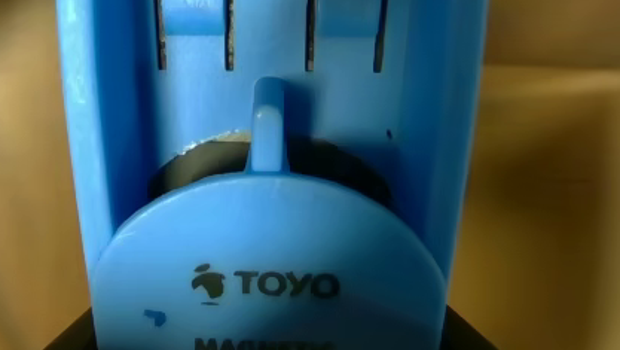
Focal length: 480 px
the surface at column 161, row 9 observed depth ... 6.3 cm
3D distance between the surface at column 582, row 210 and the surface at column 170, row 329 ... 22.8 cm
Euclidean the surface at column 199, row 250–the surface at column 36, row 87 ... 18.3 cm
